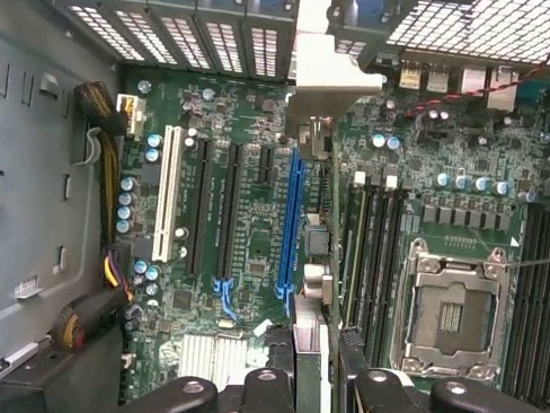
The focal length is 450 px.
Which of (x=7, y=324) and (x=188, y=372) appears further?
(x=188, y=372)

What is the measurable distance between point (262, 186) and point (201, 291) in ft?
0.264

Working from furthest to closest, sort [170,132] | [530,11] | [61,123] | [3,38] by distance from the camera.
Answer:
1. [170,132]
2. [61,123]
3. [530,11]
4. [3,38]

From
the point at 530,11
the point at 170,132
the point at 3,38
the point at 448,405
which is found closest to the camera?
the point at 448,405

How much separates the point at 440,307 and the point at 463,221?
0.060 meters

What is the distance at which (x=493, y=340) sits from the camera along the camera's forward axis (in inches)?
11.68

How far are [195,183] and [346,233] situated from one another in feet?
0.341

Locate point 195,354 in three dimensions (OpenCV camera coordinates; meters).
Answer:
(-0.052, 0.098, 0.291)

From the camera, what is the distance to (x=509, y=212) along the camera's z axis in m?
0.295

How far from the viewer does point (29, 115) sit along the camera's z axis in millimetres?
195

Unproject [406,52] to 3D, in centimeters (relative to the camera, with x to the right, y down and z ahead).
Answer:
(7.8, -9.1, 26.2)

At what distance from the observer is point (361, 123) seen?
29.3cm

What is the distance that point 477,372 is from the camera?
11.67 inches

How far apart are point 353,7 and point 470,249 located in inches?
7.40

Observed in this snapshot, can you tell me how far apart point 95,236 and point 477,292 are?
25.5cm

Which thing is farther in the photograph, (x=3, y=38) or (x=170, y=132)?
(x=170, y=132)

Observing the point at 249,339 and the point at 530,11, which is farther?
the point at 249,339

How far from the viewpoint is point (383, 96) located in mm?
292

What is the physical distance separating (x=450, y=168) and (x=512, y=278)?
87 mm

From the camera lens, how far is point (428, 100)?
28.9 centimetres

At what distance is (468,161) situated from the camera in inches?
11.58

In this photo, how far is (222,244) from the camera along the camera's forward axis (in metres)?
0.289

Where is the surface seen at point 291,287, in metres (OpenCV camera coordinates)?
(0.011, 0.053, 0.293)
